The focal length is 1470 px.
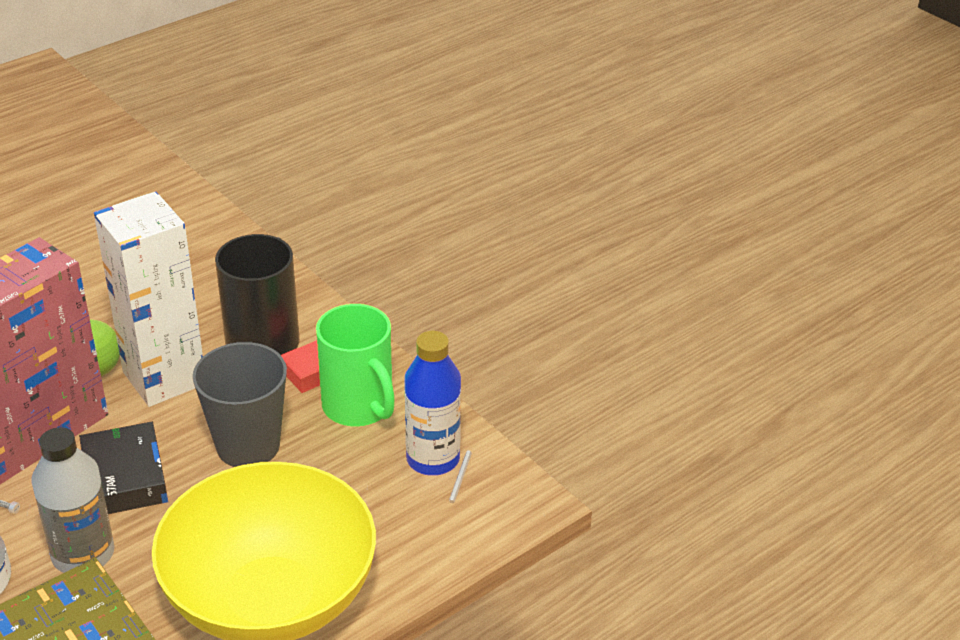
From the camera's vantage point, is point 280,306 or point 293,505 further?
point 280,306

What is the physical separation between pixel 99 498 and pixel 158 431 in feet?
0.61

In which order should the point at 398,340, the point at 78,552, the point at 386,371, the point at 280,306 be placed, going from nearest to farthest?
the point at 78,552 < the point at 386,371 < the point at 280,306 < the point at 398,340

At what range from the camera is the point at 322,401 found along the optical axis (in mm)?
1509

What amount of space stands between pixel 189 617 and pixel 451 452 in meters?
0.32

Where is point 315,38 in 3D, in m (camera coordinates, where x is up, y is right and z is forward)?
(0.725, -0.424, 3.783)

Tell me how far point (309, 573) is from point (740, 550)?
127.0 cm

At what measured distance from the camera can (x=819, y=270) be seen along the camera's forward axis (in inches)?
120.37

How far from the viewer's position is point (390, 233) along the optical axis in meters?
3.13

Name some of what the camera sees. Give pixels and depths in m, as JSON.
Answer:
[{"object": "mug", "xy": [258, 298], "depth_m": 1.513}, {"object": "box", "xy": [150, 295], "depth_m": 1.437}]

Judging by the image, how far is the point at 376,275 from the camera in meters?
3.02

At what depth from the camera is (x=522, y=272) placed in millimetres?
3035

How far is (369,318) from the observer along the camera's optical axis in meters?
1.50

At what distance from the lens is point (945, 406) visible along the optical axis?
2.74 meters

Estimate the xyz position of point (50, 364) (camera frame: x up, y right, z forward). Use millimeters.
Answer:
(-43, -412, 1410)

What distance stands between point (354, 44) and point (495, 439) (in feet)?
8.01

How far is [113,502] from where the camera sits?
1.39 m

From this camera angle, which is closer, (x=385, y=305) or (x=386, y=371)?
(x=386, y=371)
